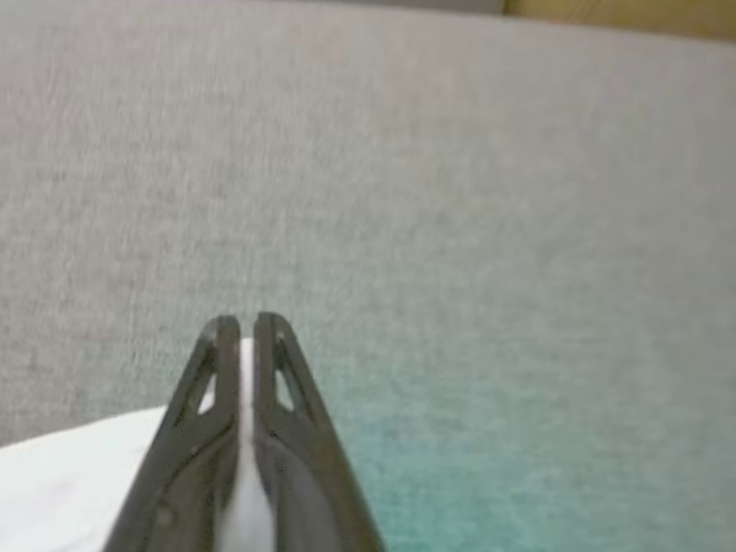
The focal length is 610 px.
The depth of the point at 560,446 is 135 millimetres.
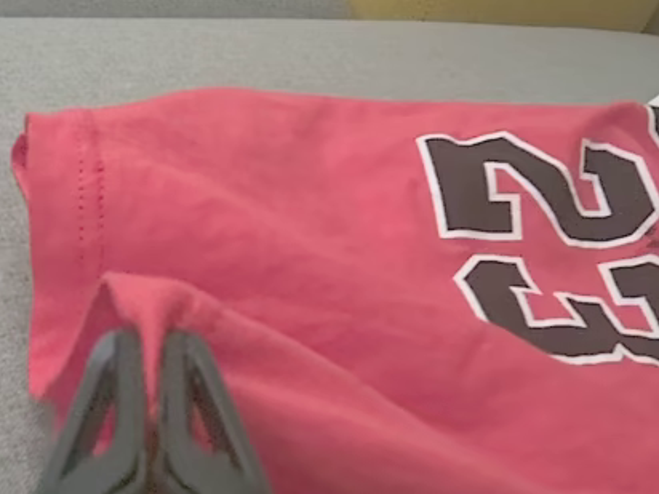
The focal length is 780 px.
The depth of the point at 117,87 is 304 millimetres.
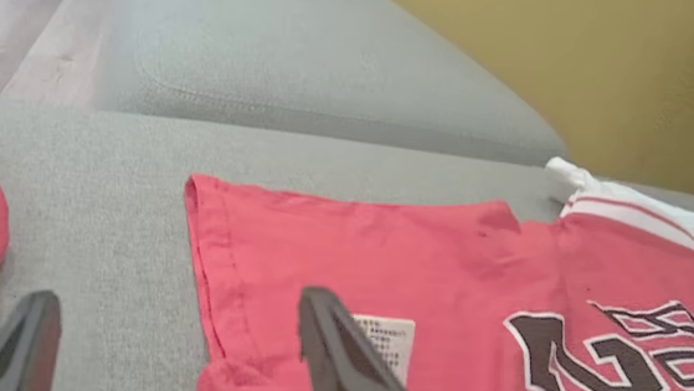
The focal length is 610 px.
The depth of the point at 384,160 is 492 millimetres.
